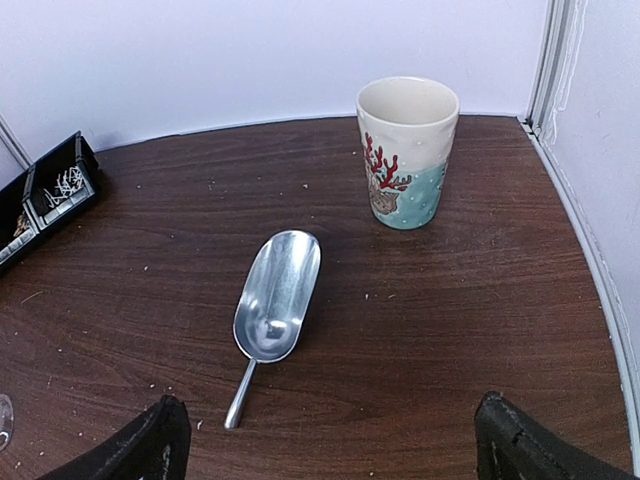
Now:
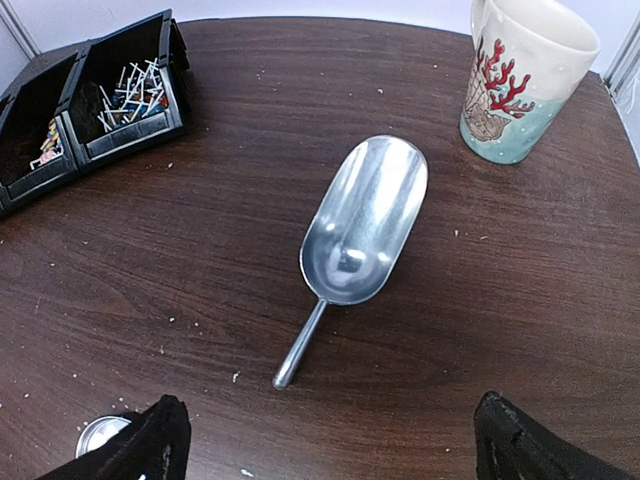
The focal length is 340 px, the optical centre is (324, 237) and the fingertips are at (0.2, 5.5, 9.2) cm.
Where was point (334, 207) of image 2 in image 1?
[254, 291]
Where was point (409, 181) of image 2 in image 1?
[309, 263]
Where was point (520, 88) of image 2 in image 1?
[394, 167]
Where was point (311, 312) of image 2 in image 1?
[246, 370]
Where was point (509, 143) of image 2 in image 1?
[407, 211]
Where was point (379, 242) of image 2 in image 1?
[293, 313]
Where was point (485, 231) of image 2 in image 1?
[393, 290]
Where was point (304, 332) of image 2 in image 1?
[242, 386]
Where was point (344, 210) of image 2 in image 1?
[262, 293]
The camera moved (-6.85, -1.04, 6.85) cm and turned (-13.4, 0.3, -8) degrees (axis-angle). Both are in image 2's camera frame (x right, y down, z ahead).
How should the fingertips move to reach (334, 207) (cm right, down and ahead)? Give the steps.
In image 1: (254, 291)
Lens distortion: small
With the camera's turn undone = (254, 291) rotated by (13.4, -0.3, 8) degrees = (251, 201)
Parallax in x = 251 - 334 = -83 px
Pixels from centre = 251 - 324 = -73 px
Depth = (focal length × move right - pixels from centre × move ahead) / parallax = (340 × (-6.85) - (-73) × 6.85) / (-83) = (-2329 - (-500.05)) / (-83) = -1828.95 / (-83) = 22.0 cm
Right of the camera = (x - centre x) × depth / focal length = (334 - 324) × 22.0 / 340 = 0.6 cm
Down from the camera = (y - centre y) × depth / focal length = (207 - 237) × 22.0 / 340 = -1.9 cm
From the fingertips = (right, down, depth) - fingertips = (0.6, -1.9, 22.0) - (0.2, 5.5, 9.2) = (0.4, -7.4, 12.8) cm
Between the fingers? no
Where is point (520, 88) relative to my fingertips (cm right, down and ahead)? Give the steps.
In image 1: (394, 167)
Lens distortion: too large to triangulate
Depth ≈ 19.8 cm
Right of the camera ≈ 13.9 cm
Down from the camera ≈ -10.6 cm
From the fingertips = (right, down, depth) - fingertips = (13.9, -10.6, 19.8) - (0.2, 5.5, 9.2) = (13.7, -16.1, 10.6) cm
Between the fingers? no
